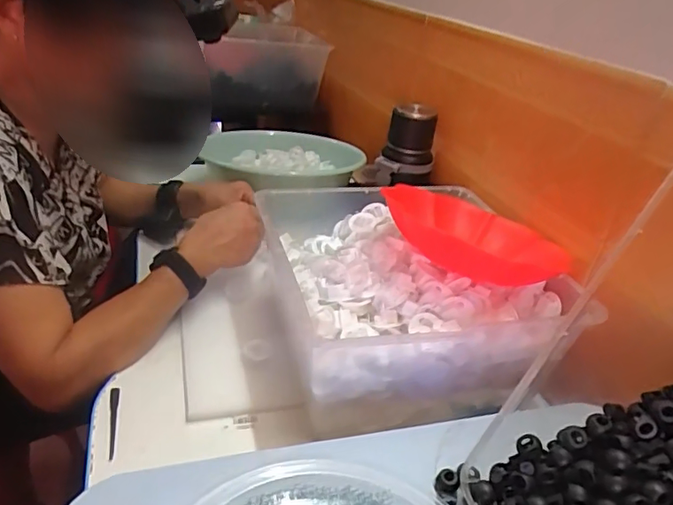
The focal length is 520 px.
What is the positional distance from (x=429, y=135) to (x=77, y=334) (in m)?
0.532

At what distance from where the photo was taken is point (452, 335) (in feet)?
1.493

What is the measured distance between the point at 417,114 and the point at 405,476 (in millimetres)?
521

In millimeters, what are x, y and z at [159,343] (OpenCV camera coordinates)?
(-209, 108, 617)

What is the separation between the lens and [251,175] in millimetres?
844

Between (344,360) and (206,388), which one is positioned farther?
(206,388)

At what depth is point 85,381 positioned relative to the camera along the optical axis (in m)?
0.551

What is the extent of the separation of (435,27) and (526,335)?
0.536m

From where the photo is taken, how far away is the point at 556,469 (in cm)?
37.0

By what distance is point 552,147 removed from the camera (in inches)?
27.49

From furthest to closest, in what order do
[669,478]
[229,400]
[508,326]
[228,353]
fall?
1. [228,353]
2. [229,400]
3. [508,326]
4. [669,478]

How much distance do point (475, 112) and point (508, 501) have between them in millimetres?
557

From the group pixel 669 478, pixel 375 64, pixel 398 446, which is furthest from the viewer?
pixel 375 64

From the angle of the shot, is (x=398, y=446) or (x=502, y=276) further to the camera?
(x=502, y=276)

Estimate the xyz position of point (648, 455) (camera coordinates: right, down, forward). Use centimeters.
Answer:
(21.2, 13.8, 35.4)

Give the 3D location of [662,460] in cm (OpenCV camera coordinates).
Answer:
(21.9, 13.9, 35.0)

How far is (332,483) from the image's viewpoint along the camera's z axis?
38.9 centimetres

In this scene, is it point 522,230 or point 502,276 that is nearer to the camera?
point 502,276

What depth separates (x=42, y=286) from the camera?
537 mm

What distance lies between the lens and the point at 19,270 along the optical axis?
1.702 ft

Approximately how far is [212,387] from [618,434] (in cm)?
38.5

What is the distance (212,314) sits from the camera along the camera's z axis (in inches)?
25.95

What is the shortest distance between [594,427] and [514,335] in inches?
4.90
